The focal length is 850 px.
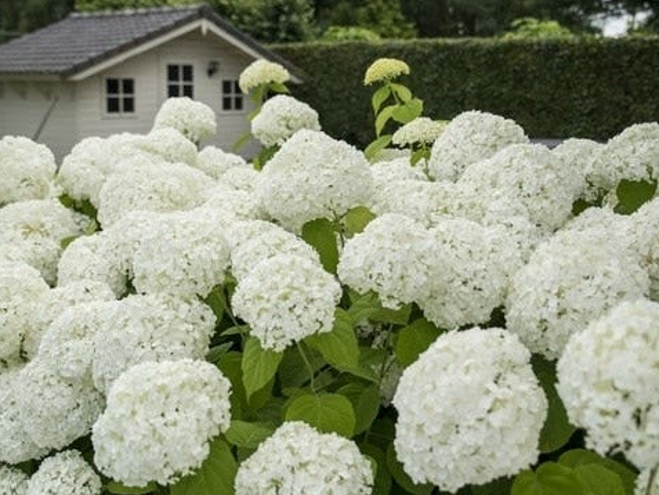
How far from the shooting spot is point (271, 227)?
6.60ft

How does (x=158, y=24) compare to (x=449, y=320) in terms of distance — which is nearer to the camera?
(x=449, y=320)

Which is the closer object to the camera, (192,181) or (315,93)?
(192,181)

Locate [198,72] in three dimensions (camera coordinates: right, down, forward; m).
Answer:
(-2.70, -3.60, 17.42)

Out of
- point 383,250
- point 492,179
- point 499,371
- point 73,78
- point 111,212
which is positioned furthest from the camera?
point 73,78

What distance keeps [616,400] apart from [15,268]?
5.47 feet

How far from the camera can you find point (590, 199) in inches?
94.7

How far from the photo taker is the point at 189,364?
161 cm

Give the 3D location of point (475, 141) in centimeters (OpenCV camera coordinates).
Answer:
(43, -31, 246)

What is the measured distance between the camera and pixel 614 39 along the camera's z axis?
1363cm

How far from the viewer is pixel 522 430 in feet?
4.17

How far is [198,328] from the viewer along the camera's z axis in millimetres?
1850

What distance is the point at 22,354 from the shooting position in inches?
87.4

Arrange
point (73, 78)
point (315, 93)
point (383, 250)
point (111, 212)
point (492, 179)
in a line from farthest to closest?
point (315, 93)
point (73, 78)
point (111, 212)
point (492, 179)
point (383, 250)

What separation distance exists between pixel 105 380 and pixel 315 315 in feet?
1.68

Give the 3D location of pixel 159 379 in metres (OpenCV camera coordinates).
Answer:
(-0.31, 0.24, 1.54)

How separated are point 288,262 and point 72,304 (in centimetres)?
74

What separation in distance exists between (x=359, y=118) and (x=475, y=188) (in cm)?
1604

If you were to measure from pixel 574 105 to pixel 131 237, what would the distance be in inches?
514

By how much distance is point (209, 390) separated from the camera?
5.14ft

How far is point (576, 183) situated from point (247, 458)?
1120 millimetres

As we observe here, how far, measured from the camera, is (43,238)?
2.83 metres

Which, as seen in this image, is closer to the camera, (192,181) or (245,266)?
(245,266)
